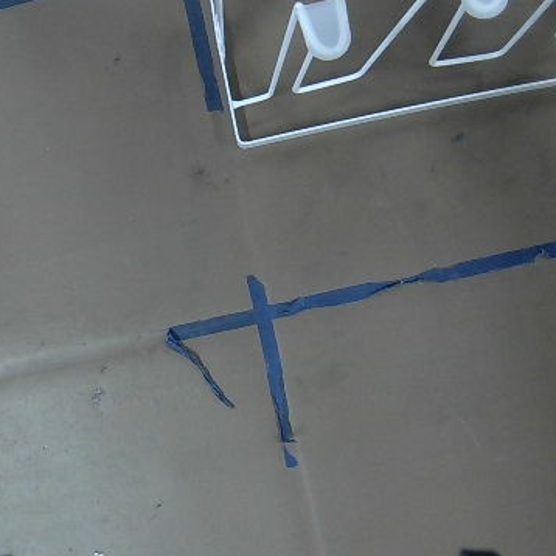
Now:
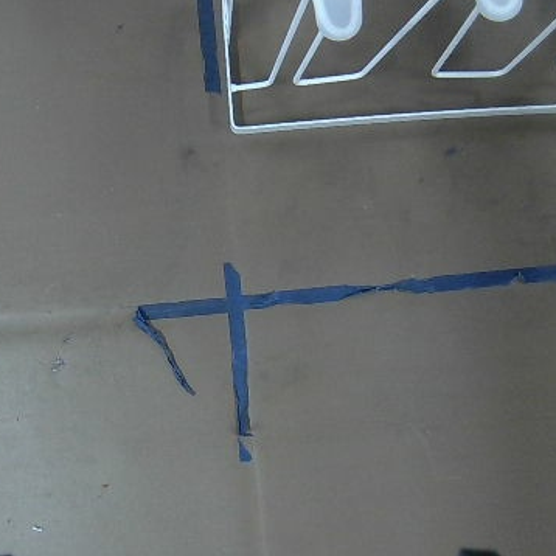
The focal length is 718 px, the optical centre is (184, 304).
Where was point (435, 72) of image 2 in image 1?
[433, 61]
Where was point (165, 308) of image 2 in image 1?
[195, 326]
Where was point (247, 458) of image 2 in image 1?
[294, 464]
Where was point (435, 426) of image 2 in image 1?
[476, 411]
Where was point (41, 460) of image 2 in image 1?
[94, 488]
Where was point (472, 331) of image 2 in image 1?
[502, 313]
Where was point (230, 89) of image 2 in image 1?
[232, 106]
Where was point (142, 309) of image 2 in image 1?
[172, 331]
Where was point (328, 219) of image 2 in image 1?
[344, 220]
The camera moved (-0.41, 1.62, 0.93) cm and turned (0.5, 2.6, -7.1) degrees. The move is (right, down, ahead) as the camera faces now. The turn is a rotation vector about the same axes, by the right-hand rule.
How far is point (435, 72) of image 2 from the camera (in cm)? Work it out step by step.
Match in image 1: (433, 61)
Lens distortion: small
Without the rotation = (433, 61) rotated by (-0.5, -2.6, 7.1) degrees = (424, 102)
Disparity in y = 102 - 72 = 30 px
Pixels from centre = 102 - 304 = -202 px
Depth = (focal length · move down - pixels from centre · move ahead) / disparity = (718 · 1.62 - (-202) · 0.93) / 30 = (1163.16 - (-187.86)) / 30 = 1351.02 / 30 = 45.0 cm
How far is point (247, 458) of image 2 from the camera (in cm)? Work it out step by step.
Match in image 1: (294, 464)
Lens distortion: small
Without the rotation = (294, 464) rotated by (-0.5, -2.6, 7.1) degrees = (240, 480)
Disparity in y = 480 - 458 = 22 px
Pixels from centre = 480 - 304 = 176 px
Depth = (focal length · move down - pixels from centre · move ahead) / disparity = (718 · 1.62 - 176 · 0.93) / 22 = (1163.16 - 163.68) / 22 = 999.48 / 22 = 45.4 cm
